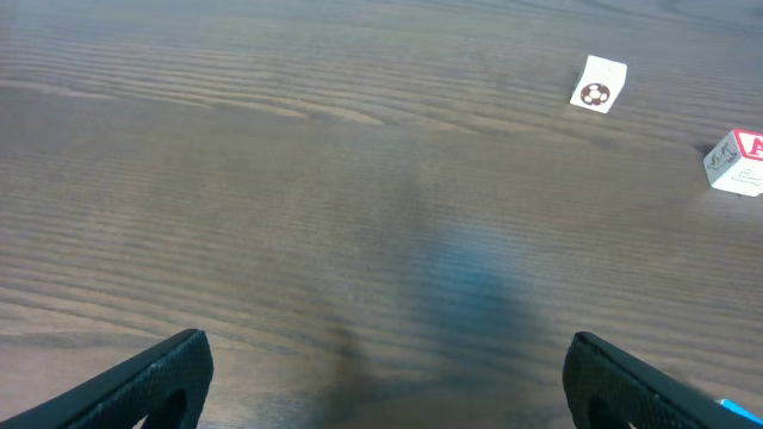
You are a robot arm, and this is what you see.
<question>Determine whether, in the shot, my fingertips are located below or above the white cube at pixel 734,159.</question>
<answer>below</answer>
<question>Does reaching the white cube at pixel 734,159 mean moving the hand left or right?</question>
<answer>right</answer>
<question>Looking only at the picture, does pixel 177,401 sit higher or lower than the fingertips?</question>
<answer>lower</answer>
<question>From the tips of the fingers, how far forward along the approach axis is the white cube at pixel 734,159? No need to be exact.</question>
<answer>approx. 17 centimetres</answer>
